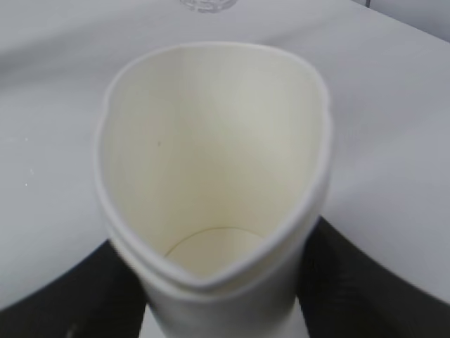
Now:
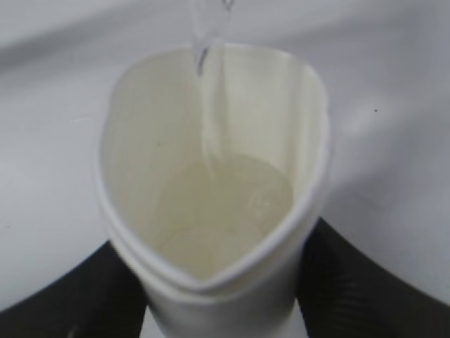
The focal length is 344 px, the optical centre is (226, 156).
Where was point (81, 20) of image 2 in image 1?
[12, 47]
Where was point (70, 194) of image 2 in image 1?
[2, 205]
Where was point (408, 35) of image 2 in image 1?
[309, 58]
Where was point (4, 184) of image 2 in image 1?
out of view
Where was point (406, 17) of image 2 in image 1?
[308, 44]
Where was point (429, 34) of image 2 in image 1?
[326, 56]
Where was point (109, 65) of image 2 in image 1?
[42, 86]
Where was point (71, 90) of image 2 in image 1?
[2, 111]
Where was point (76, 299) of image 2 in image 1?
on the gripper
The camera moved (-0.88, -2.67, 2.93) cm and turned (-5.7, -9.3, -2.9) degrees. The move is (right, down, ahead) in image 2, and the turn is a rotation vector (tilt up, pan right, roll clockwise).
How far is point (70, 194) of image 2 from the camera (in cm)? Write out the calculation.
Match in image 1: (2, 205)
Lens distortion: small
Corrected for the turn = (2, 205) rotated by (5.7, 9.3, 2.9) degrees = (75, 159)
Parallax in y = 159 - 194 = -35 px
Pixels from centre = 159 - 156 = 3 px
Depth = (focal length * move down - pixels from centre * move ahead) / parallax = (344 * (-2.67) - 3 * 2.93) / (-35) = (-918.48 - 8.79) / (-35) = -927.27 / (-35) = 26.5 cm
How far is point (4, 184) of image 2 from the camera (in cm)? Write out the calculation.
Match in image 1: out of view, so can't triangulate
Estimated depth ~ 28.3 cm
